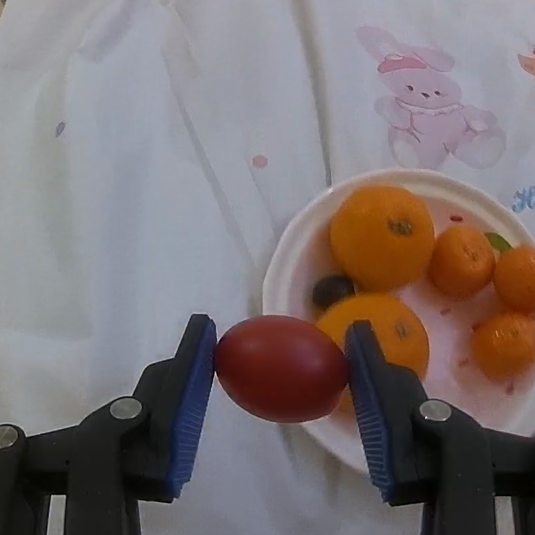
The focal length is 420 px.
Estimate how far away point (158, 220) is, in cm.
24.9
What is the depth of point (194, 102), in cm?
29.5
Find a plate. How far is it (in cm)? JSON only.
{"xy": [514, 406], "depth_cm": 21.2}
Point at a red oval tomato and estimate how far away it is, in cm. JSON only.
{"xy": [277, 366], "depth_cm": 10.4}
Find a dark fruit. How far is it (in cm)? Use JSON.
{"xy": [331, 289], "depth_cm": 23.6}
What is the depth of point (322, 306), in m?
0.24
